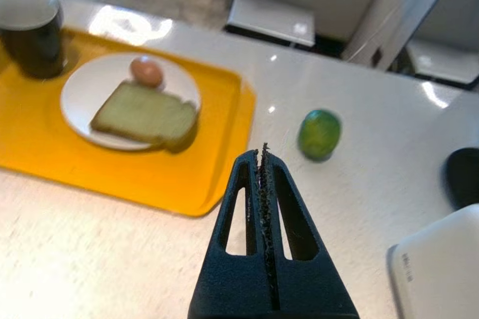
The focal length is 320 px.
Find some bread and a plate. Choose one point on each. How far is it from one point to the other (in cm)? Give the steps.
Bread: at (143, 117), depth ≈ 44.8 cm
Plate: at (78, 99), depth ≈ 46.6 cm
Difference across the image ≈ 10.6 cm
Depth difference = 46.6 - 44.8 = 1.8 cm
Total distance = √(difference across the image² + depth difference²) = √(10.6² + 1.8²) = 10.8 cm
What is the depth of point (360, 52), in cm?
166.8
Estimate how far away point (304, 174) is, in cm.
48.1
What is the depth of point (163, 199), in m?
0.416
